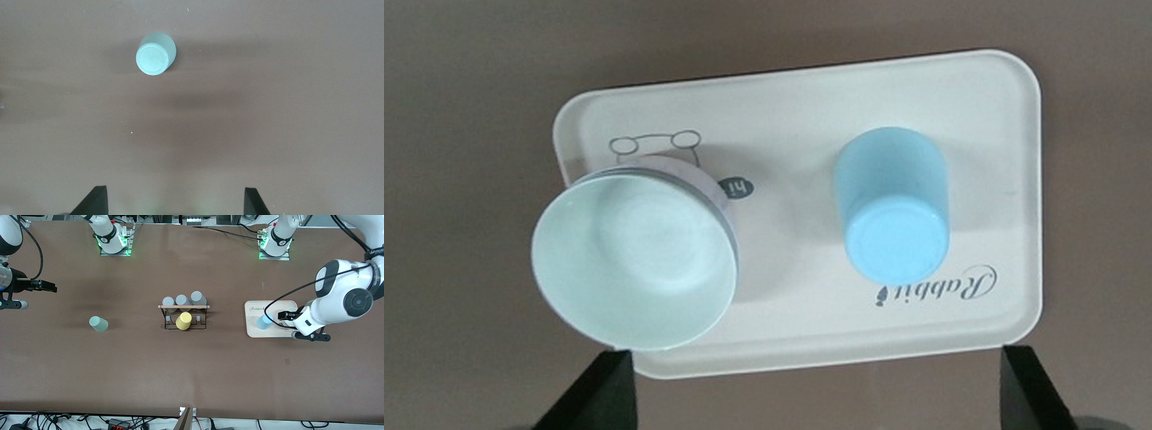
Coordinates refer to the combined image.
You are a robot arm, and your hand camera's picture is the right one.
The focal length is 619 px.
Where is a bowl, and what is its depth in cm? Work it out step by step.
Location: (634, 264)
Opposite edges: (564, 192), (704, 332)
Size in the image = sqrt((704 - 564)**2 + (332 - 192)**2) = 198 px
Actual size ~ 12.0 cm
Distance = focal length * actual size / size in the image = 619 * 12.0 / 198 = 37.5 cm
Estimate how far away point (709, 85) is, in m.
0.383
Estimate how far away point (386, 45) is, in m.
0.373
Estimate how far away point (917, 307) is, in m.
0.440
